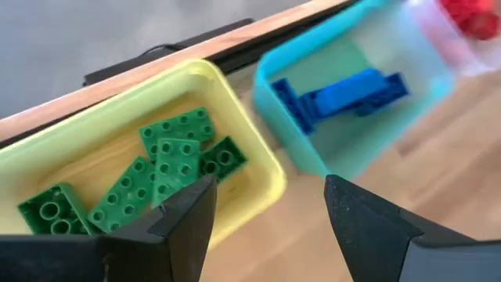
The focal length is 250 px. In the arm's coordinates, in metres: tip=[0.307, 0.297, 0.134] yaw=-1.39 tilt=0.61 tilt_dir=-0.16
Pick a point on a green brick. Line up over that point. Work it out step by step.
Green brick: at (55, 211)
Spot straight below the gripper: (229, 195)
Error right in the picture ~ -0.140 m
Error up in the picture ~ -0.013 m
Picture right, in the arm's axes = (cos(yaw), sin(yaw)) = (cos(-1.39), sin(-1.39)) = (0.180, -0.984)
Picture up, in the arm's axes = (-sin(yaw), cos(yaw)) = (0.984, 0.180)
Move = error right * picture right + error up * picture up = -0.140 * (0.180, -0.984) + (-0.013) * (0.984, 0.180) = (-0.038, 0.135) m
Target = tip + move = (0.307, 0.297) + (-0.038, 0.135) = (0.269, 0.432) m
Length of the move = sqrt((-0.038)**2 + 0.135**2) = 0.140 m
Lined up before the move (within 0.02 m)? 0.140 >= 0.02, so no
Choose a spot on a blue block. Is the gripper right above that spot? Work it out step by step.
Blue block: at (282, 87)
Spot straight below the gripper: (229, 195)
Error right in the picture ~ 0.049 m
Error up in the picture ~ 0.108 m
Picture right, in the arm's axes = (cos(yaw), sin(yaw)) = (cos(-1.39), sin(-1.39)) = (0.180, -0.984)
Picture up, in the arm's axes = (-sin(yaw), cos(yaw)) = (0.984, 0.180)
Move = error right * picture right + error up * picture up = 0.049 * (0.180, -0.984) + 0.108 * (0.984, 0.180) = (0.115, -0.029) m
Target = tip + move = (0.307, 0.297) + (0.115, -0.029) = (0.422, 0.268) m
Length of the move = sqrt(0.115**2 + (-0.029)**2) = 0.119 m
Lined up (within 0.02 m)? 0.119 >= 0.02, so no
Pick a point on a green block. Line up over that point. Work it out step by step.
Green block: at (119, 208)
Spot straight below the gripper: (229, 195)
Error right in the picture ~ -0.092 m
Error up in the picture ~ -0.012 m
Picture right, in the arm's axes = (cos(yaw), sin(yaw)) = (cos(-1.39), sin(-1.39)) = (0.180, -0.984)
Picture up, in the arm's axes = (-sin(yaw), cos(yaw)) = (0.984, 0.180)
Move = error right * picture right + error up * picture up = -0.092 * (0.180, -0.984) + (-0.012) * (0.984, 0.180) = (-0.028, 0.088) m
Target = tip + move = (0.307, 0.297) + (-0.028, 0.088) = (0.279, 0.385) m
Length of the move = sqrt((-0.028)**2 + 0.088**2) = 0.092 m
Lined up before the move (within 0.02 m)? 0.092 >= 0.02, so no
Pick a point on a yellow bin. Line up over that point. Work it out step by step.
Yellow bin: at (81, 153)
Spot straight below the gripper: (229, 195)
Error right in the picture ~ -0.131 m
Error up in the picture ~ 0.035 m
Picture right, in the arm's axes = (cos(yaw), sin(yaw)) = (cos(-1.39), sin(-1.39)) = (0.180, -0.984)
Picture up, in the arm's axes = (-sin(yaw), cos(yaw)) = (0.984, 0.180)
Move = error right * picture right + error up * picture up = -0.131 * (0.180, -0.984) + 0.035 * (0.984, 0.180) = (0.011, 0.135) m
Target = tip + move = (0.307, 0.297) + (0.011, 0.135) = (0.318, 0.432) m
Length of the move = sqrt(0.011**2 + 0.135**2) = 0.135 m
Lined up before the move (within 0.02 m)? 0.135 >= 0.02, so no
